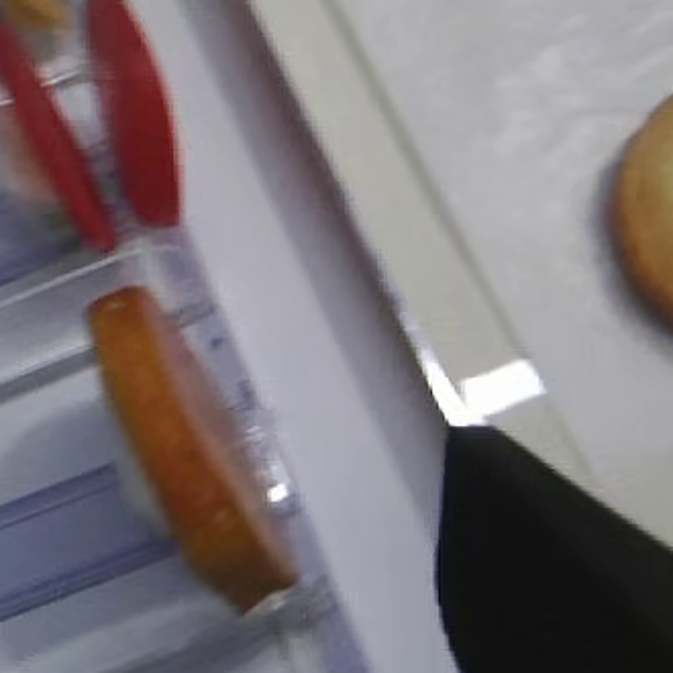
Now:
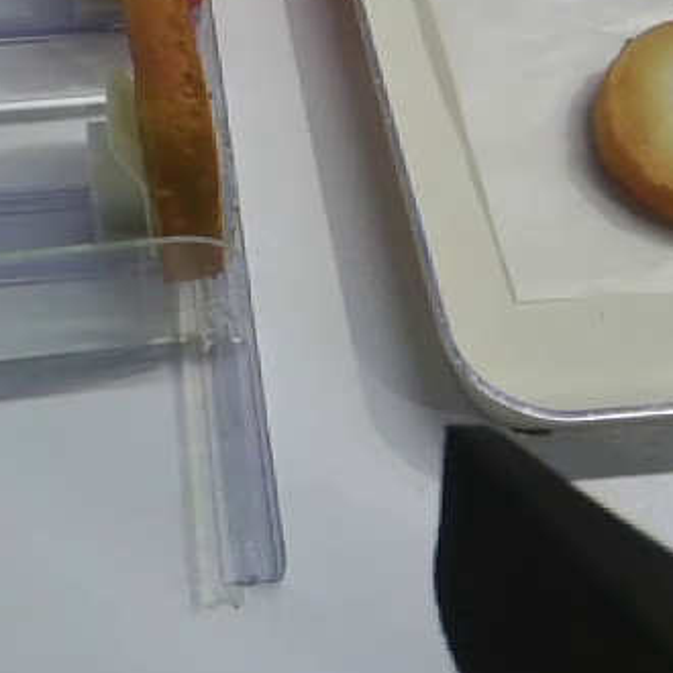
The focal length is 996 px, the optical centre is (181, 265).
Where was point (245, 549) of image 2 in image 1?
out of view
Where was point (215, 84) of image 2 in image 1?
[216, 288]
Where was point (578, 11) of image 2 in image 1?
[570, 83]
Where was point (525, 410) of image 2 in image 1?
hidden
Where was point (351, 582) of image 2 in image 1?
out of view
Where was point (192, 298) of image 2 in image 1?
hidden
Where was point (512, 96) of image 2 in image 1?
[527, 220]
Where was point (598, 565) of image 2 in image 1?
on the gripper
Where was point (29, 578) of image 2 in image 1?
out of view
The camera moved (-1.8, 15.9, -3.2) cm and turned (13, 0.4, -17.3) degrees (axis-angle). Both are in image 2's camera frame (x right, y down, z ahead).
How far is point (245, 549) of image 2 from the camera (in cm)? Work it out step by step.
Same point in image 1: out of view, so can't triangulate
Estimated depth ≈ 28.0 cm
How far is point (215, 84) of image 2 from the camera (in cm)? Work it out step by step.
Same point in image 1: (216, 288)
Lens distortion: small
Without the rotation = (216, 288) rotated by (-13, -0.4, 17.3) degrees = (167, 525)
Parallax in y = 525 - 84 = 441 px
Pixels from centre = 525 - 265 = 260 px
Depth = (focal length * move down - pixels from centre * move ahead) / parallax = (996 * 15.9 - 260 * (-3.2)) / 441 = (15836.4 - (-832)) / 441 = 16668.4 / 441 = 37.8 cm
